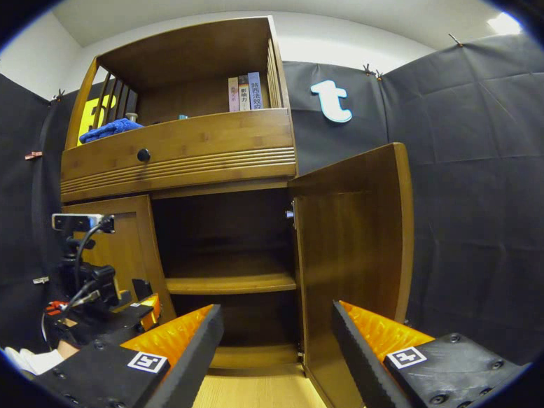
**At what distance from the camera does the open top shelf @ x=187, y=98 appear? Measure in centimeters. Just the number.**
74.8

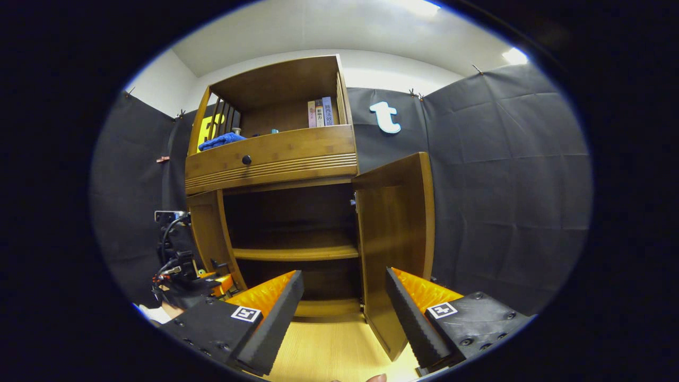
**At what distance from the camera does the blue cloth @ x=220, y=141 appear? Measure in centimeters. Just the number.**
42.9

